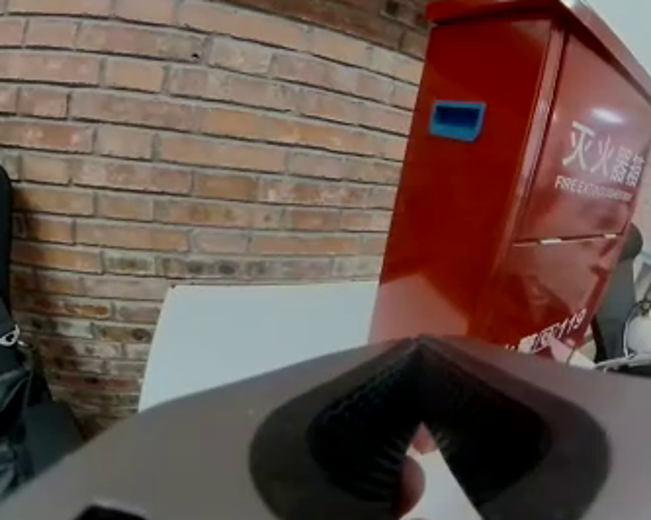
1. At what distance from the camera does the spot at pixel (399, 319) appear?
378 mm
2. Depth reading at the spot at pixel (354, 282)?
739 mm
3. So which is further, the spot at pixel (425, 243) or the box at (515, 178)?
the spot at pixel (425, 243)
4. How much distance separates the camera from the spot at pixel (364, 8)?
436 mm
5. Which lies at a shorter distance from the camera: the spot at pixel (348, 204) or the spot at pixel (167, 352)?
the spot at pixel (167, 352)
